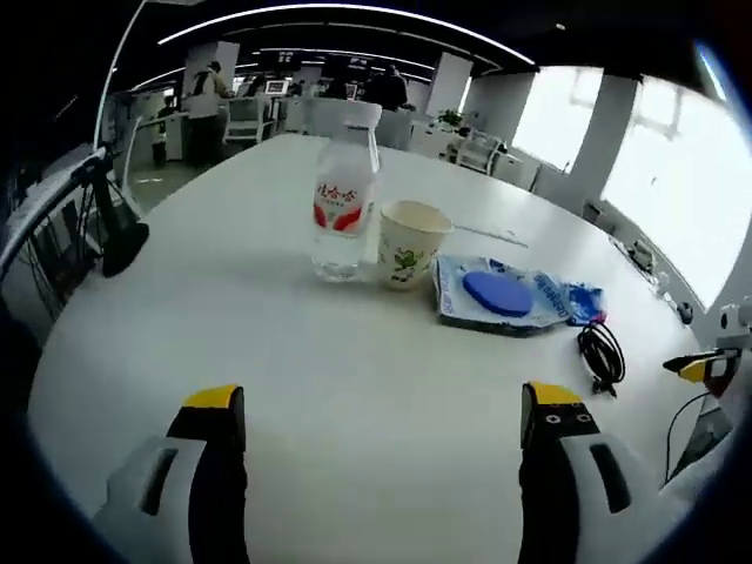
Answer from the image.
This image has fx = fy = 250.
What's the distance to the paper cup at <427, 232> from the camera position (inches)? 8.4
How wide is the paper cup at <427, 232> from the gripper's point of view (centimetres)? 5.7
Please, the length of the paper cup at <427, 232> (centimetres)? 9.2
